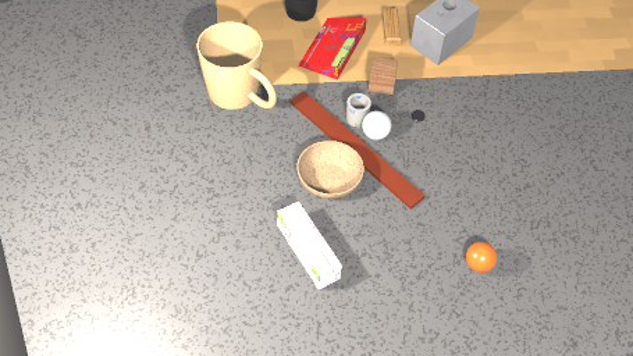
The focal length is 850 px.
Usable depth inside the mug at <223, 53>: 8.6 cm
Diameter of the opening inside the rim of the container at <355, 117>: 2.4 cm
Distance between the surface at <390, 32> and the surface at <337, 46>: 8.4 cm
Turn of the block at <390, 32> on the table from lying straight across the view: 88 deg
